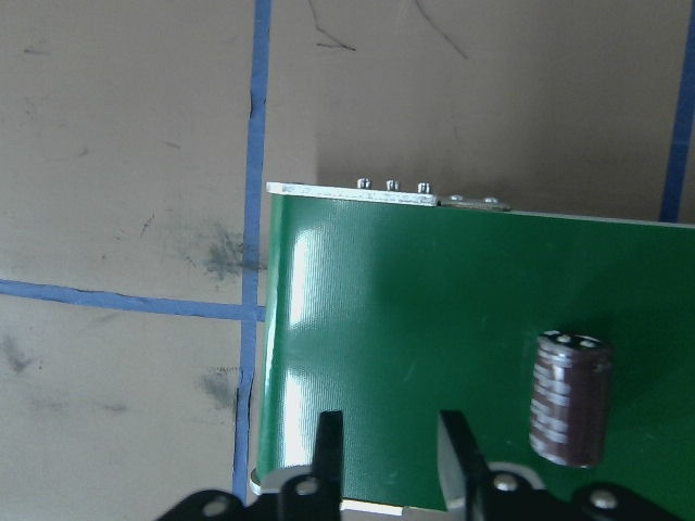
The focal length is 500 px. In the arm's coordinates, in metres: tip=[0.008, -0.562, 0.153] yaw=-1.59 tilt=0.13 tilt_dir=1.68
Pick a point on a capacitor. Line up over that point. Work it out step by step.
Capacitor: pixel (572, 368)
Spot straight below the gripper: (398, 360)
Offset right in the image ≈ 0.074 m
Offset up in the image ≈ 0.005 m
Image right, in the arm's axes = (cos(yaw), sin(yaw)) = (cos(-1.59), sin(-1.59)) = (-0.019, -1.000)
Image up, in the arm's axes = (-sin(yaw), cos(yaw)) = (1.000, -0.019)
Move = offset right * image right + offset up * image up = 0.074 * (-0.019, -1.000) + 0.005 * (1.000, -0.019) = (0.004, -0.074) m
Goal = tip + move = (0.008, -0.562) + (0.004, -0.074) = (0.012, -0.636) m
Length of the move = sqrt(0.004^2 + (-0.074)^2) = 0.074 m
Lined up before moving (within 0.02 m)? 0.074 >= 0.02, so no
